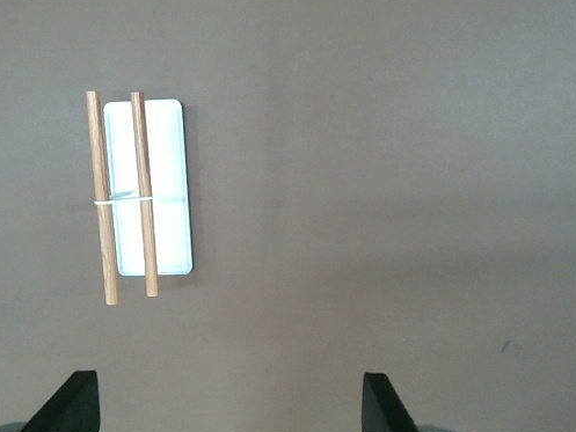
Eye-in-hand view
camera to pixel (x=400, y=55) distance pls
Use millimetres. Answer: 605 millimeters
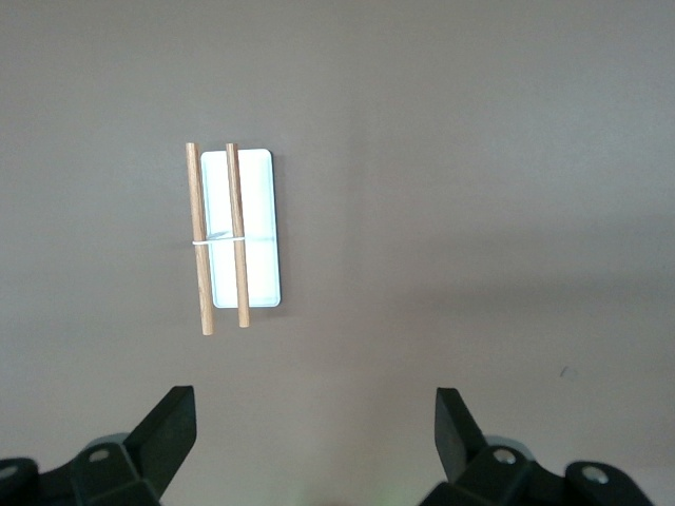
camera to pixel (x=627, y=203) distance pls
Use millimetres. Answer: 607 millimeters
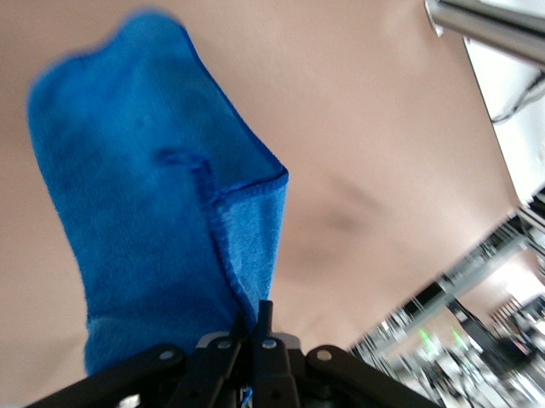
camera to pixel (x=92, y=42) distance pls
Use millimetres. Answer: 363 millimeters
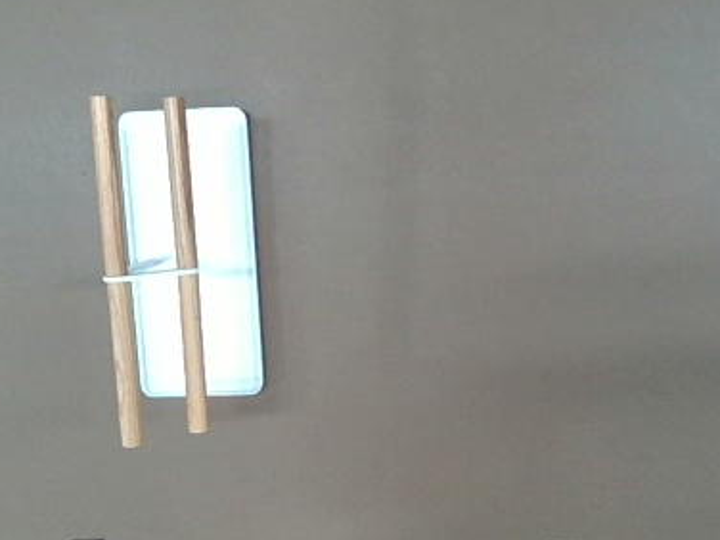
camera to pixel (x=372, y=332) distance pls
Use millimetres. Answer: 633 millimeters
